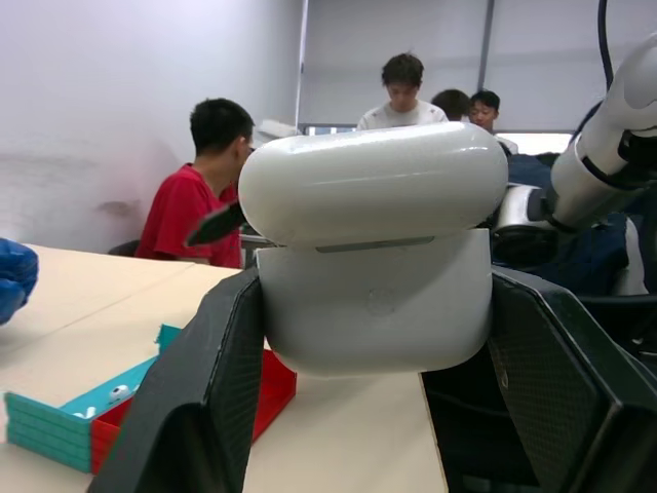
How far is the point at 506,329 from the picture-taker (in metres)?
0.082

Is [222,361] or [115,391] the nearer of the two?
[222,361]

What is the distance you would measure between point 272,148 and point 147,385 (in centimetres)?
4.5

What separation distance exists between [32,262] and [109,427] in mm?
276

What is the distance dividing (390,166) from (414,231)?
0.014 m

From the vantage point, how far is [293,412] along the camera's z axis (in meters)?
0.331

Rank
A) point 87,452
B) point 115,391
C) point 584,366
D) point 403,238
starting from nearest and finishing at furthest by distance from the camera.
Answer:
point 584,366
point 403,238
point 87,452
point 115,391

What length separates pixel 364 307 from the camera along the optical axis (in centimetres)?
8.6

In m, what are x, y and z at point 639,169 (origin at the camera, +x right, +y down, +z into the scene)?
(0.228, -0.059, 0.289)

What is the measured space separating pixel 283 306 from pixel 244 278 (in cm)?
1.2

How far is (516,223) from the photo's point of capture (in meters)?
0.397

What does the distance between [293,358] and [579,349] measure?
55 mm

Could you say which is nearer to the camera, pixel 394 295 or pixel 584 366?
pixel 584 366

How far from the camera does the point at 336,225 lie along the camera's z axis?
77 mm

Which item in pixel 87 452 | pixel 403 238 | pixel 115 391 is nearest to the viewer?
pixel 403 238

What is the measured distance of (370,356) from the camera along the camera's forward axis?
0.285 feet

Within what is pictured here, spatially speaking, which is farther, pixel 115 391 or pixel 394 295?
pixel 115 391

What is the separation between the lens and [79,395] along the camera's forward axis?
0.317 m

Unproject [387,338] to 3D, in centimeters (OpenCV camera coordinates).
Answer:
(1.3, 1.9, 8.6)

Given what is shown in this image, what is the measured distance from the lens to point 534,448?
0.236 ft

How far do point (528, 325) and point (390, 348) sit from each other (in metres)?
0.028

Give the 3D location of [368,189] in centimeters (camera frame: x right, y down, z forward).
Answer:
(0.8, -1.1, 7.3)

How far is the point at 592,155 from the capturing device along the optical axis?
313mm
